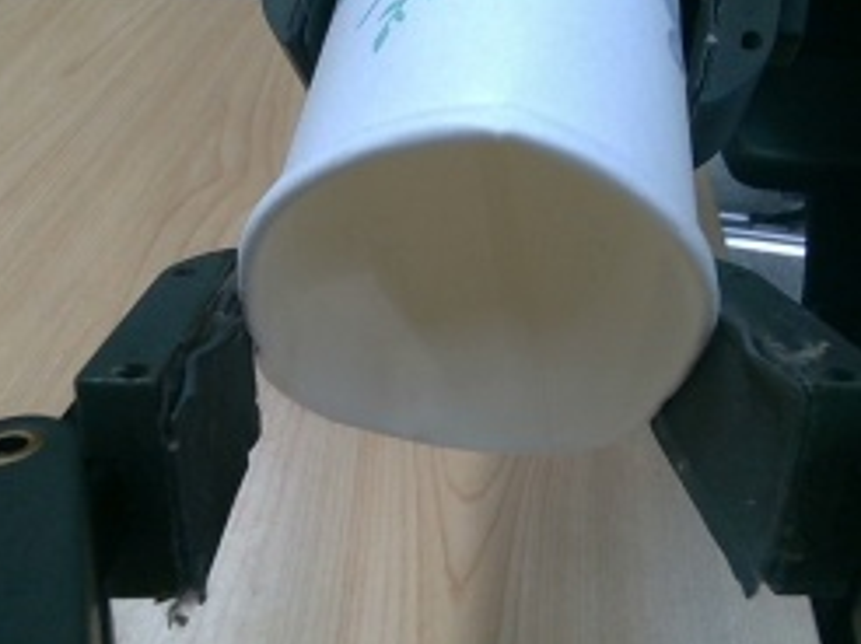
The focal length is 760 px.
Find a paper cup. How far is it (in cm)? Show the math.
Position in the image: (481, 267)
Opposite edges: (285, 175), (691, 175)
Apparent size = 691 - 285 = 406 px
True size: about 4.3 cm
Distance from the camera = focal length * true size / apparent size = 760 * 4.3 / 406 = 8.0 cm
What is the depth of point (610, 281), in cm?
8.4
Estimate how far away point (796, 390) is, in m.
0.074
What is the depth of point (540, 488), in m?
0.237
